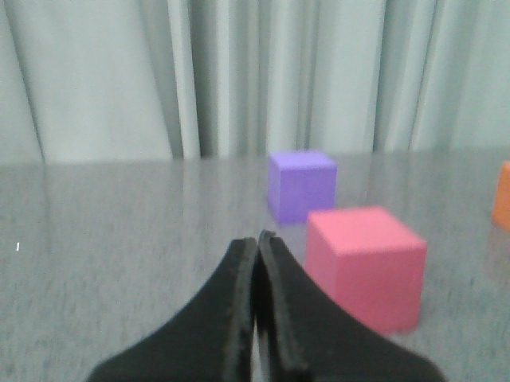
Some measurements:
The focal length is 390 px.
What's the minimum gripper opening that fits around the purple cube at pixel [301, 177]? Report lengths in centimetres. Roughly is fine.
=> Maybe 8 centimetres.
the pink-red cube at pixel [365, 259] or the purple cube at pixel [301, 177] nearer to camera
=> The pink-red cube is in front.
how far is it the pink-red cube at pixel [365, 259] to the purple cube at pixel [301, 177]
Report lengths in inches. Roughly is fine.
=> 7 inches or so.
